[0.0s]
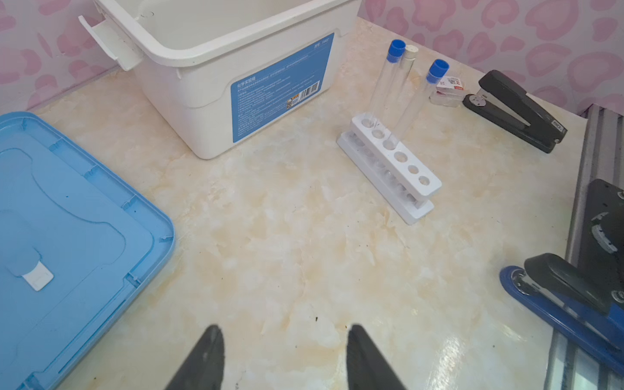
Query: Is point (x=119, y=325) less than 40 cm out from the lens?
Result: Yes
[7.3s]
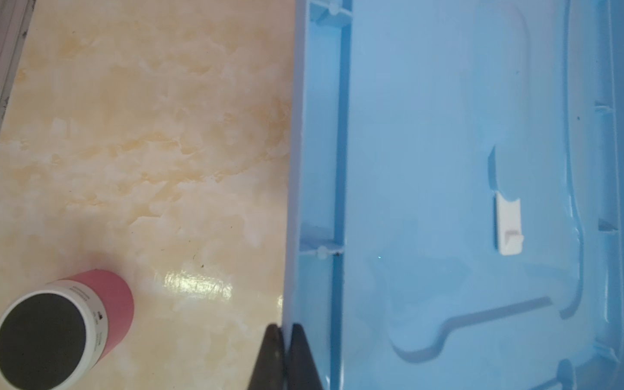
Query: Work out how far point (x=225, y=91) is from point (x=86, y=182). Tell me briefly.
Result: Close to 13.8 cm.
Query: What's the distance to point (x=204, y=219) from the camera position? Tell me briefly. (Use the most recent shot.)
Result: Roughly 24.2 cm from the viewpoint.
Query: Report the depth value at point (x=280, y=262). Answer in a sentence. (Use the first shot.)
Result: Its depth is about 34.0 cm.
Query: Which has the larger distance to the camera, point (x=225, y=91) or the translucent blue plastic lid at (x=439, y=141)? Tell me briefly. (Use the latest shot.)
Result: Point (x=225, y=91).
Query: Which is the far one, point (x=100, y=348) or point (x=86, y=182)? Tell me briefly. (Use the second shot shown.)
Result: Point (x=86, y=182), by depth.
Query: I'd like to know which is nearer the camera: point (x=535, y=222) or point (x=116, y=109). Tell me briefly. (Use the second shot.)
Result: Going with point (x=535, y=222).
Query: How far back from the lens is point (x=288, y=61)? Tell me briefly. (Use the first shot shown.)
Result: Approximately 36.4 cm.
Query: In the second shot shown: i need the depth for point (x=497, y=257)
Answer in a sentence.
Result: It's about 14.8 cm away.
